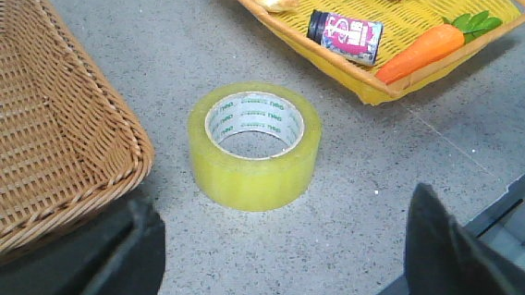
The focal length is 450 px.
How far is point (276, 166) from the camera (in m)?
0.347
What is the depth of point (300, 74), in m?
0.504
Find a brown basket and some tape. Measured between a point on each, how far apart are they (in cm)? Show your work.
Brown basket: at (77, 149), depth ~ 37.8 cm
Tape: at (251, 184), depth ~ 34.7 cm
Difference across the image ~ 15.0 cm
Depth difference = 37.8 - 34.7 = 3.1 cm
Distance = sqrt(difference across the image**2 + depth difference**2) = sqrt(15.0**2 + 3.1**2) = 15.3 cm
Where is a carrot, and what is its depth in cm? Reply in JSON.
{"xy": [442, 39], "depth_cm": 49.9}
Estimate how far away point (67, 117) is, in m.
0.391
